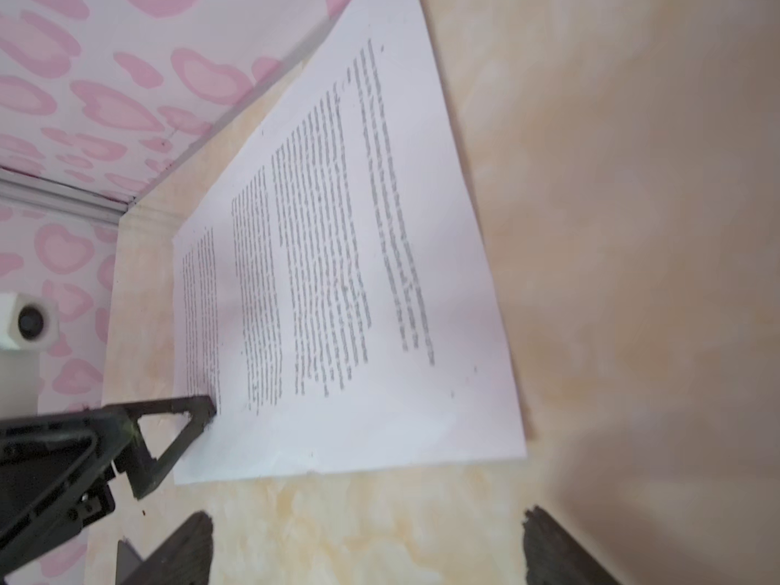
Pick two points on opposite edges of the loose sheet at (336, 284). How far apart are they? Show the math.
Physical size ≈ 21.1 cm
Edge pixels: (321, 43), (349, 471)
Size in the image = √((349 − 321)² + (471 − 43)²) = 429 px
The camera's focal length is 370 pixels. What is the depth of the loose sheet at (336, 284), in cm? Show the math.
Distance = focal length × physical size / size in the image = 370 × 21.1 / 429 = 18.2 cm
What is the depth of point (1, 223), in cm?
51.6
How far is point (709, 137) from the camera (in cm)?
8.7
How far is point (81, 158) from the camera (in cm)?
45.0
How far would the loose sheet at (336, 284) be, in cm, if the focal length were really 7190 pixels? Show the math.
Distance = focal length × physical size / size in the image = 7190 × 21.1 / 429 = 353.6 cm
